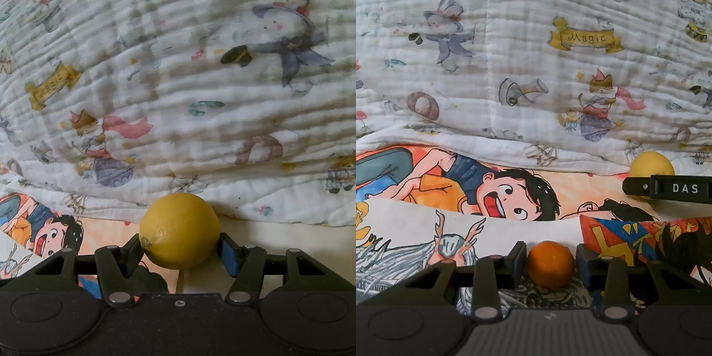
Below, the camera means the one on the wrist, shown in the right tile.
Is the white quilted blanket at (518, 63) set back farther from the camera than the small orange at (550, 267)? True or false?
True

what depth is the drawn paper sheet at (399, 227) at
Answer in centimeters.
Approx. 15.9 centimeters

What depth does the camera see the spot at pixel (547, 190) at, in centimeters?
Approx. 22.6 centimeters

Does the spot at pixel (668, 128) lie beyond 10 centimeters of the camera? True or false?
True

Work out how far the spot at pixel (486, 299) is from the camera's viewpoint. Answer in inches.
Approx. 2.5 inches

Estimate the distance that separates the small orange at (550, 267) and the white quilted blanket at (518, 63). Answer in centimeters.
Approx. 17.1 centimeters

